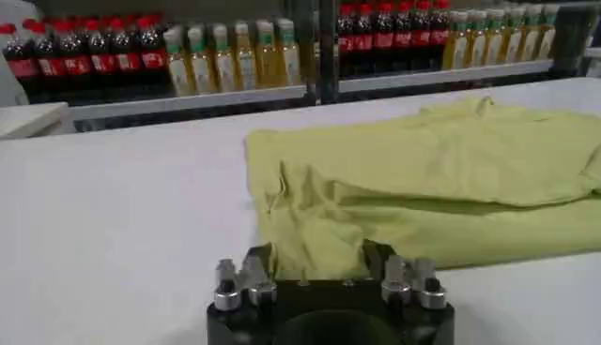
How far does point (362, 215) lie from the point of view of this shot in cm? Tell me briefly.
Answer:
Somewhere near 27.3 centimetres.
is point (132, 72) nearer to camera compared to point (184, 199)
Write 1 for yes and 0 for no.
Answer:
0
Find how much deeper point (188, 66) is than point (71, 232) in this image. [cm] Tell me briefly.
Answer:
70.9 centimetres more distance.
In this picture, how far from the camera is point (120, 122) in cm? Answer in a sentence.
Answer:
The depth is 115.8 centimetres.
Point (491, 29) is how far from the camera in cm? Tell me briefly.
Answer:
Roughly 112.1 centimetres from the viewpoint.
